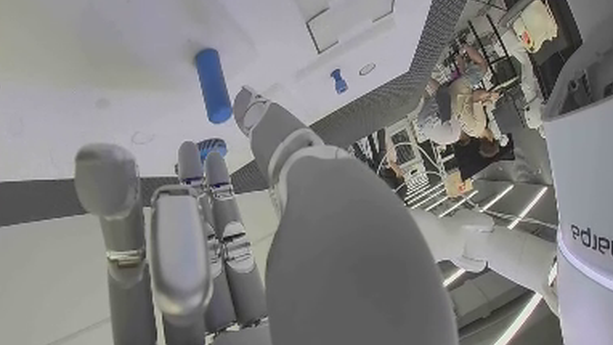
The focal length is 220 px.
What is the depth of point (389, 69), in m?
0.261
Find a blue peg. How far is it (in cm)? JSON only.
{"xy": [212, 85], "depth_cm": 12.3}
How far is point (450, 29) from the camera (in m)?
0.204
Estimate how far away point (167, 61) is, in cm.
12.5
